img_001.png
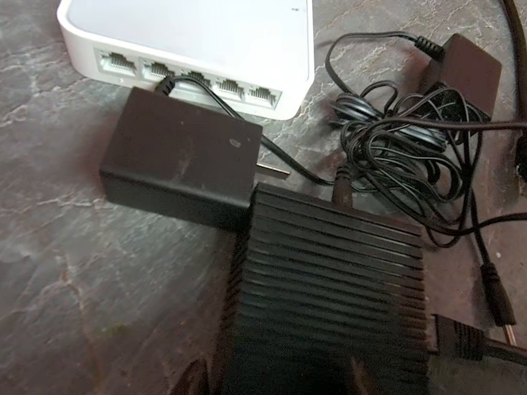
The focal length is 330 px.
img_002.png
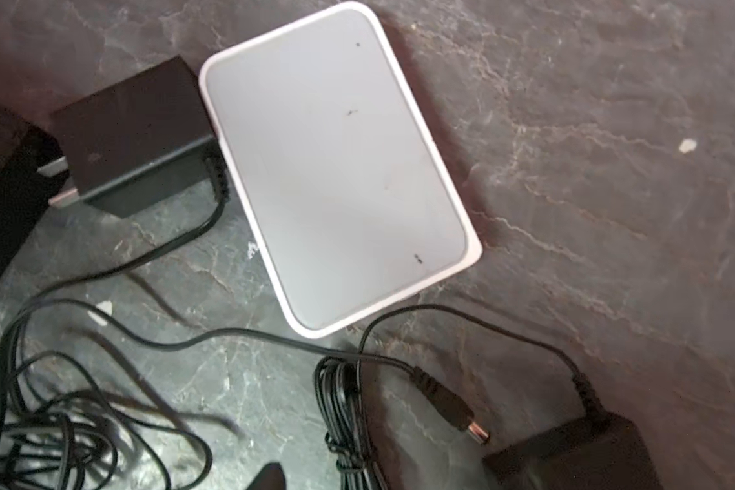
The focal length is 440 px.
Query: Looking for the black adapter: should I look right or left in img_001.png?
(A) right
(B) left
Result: (B)
